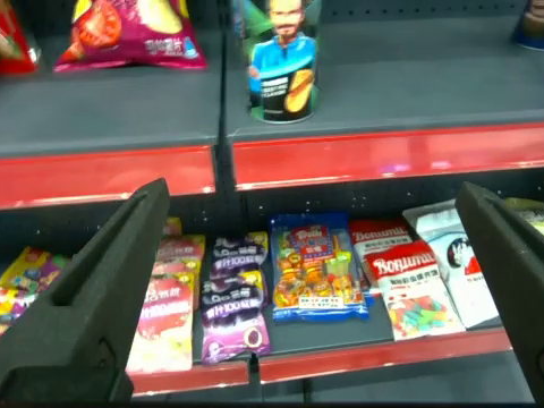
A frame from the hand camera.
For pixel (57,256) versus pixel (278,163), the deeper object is pixel (57,256).
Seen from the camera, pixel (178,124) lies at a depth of 13.3 inches.
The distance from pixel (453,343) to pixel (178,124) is 22.5 inches.
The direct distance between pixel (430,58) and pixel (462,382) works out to 34.4 inches.
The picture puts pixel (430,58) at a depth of 17.2 inches.
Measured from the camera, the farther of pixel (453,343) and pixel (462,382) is pixel (462,382).
